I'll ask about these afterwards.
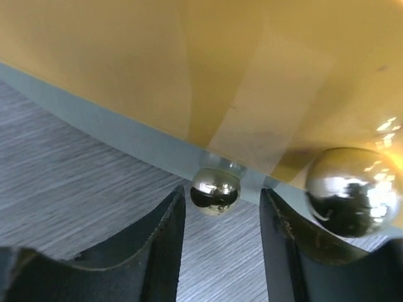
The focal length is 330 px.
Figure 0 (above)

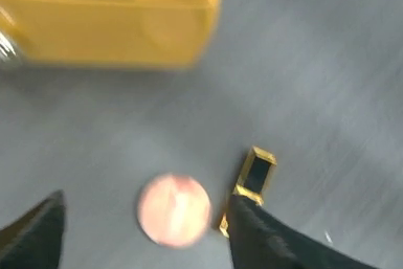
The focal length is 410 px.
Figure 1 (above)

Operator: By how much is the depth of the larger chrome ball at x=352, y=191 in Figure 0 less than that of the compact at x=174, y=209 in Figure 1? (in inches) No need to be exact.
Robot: 10 inches.
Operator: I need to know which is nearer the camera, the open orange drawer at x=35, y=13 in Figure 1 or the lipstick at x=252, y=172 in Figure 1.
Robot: The open orange drawer.
